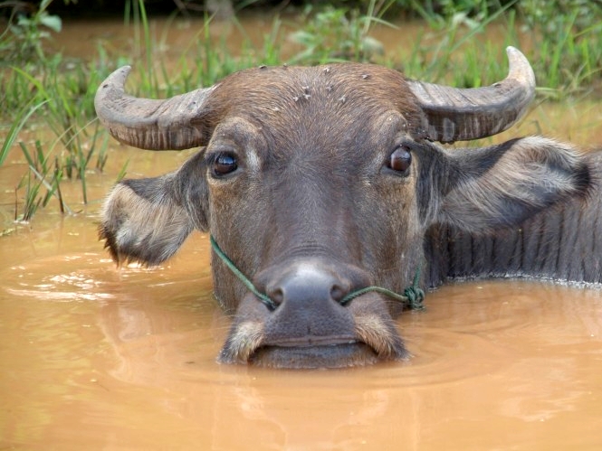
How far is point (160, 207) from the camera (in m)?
4.425
